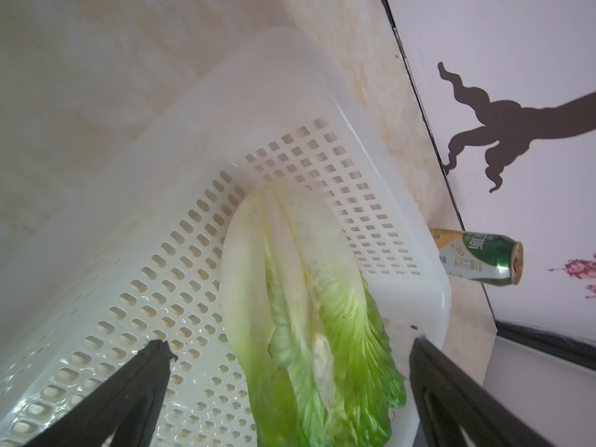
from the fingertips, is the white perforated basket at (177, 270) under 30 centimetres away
yes
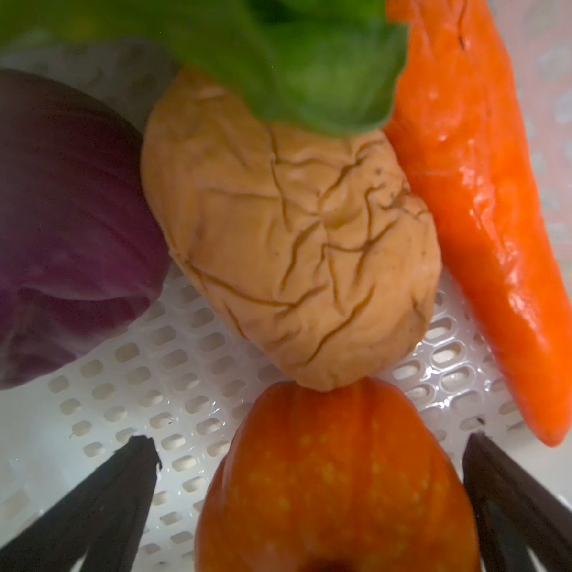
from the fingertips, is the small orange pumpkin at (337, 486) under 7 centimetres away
yes
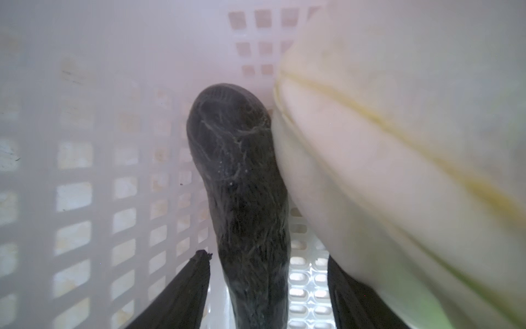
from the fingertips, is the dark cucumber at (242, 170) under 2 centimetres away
no
